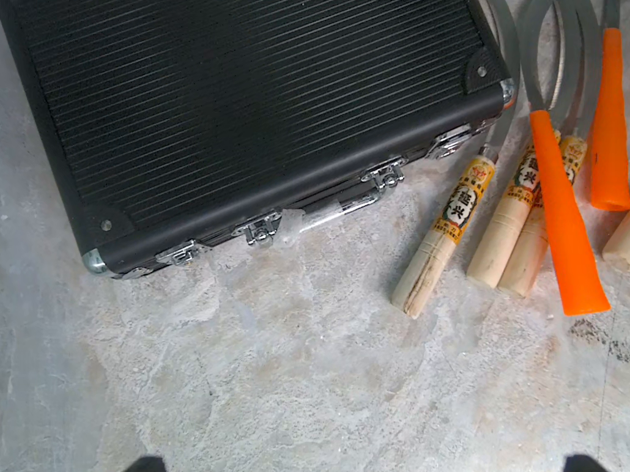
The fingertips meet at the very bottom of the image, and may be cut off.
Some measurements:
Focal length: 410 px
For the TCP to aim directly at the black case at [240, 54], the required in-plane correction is 7.8 cm left and 6.6 cm up.
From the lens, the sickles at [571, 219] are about 28.8 cm away.
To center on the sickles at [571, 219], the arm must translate right.
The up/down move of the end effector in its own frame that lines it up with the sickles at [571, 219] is 3.2 cm down.
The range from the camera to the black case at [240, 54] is 26.6 cm.
